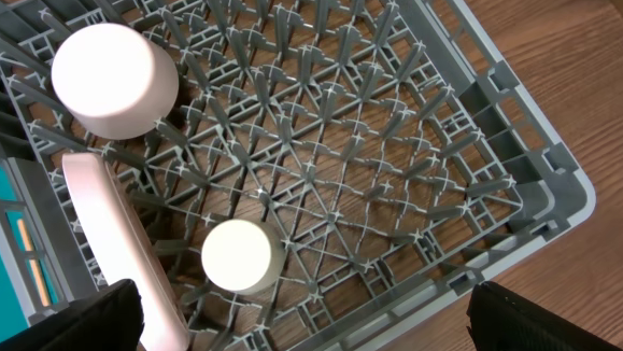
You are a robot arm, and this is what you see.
Q: Estimate depth: point x=394, y=209. Give it in m.
A: approximately 0.402 m
Q: What is the depth value of point x=598, y=55? Give it in m.
A: approximately 0.456 m
Q: Range to point x=517, y=213? Give it in m.
A: approximately 0.399 m
Q: Compute the norm of the vector from point x=56, y=306 to point x=85, y=256. Give it in m.
A: approximately 0.077 m
Q: What's the distance to point x=56, y=306 from the camera position? Give it in m.
A: approximately 0.308 m
Q: which one is more distant point x=85, y=256 or point x=46, y=342
A: point x=85, y=256
Q: does point x=87, y=140 sit further than 0.6 m away from the lens
Answer yes or no.
A: no
Q: How far is point x=394, y=209 located from point x=87, y=140? Give it in m.
A: approximately 0.364 m
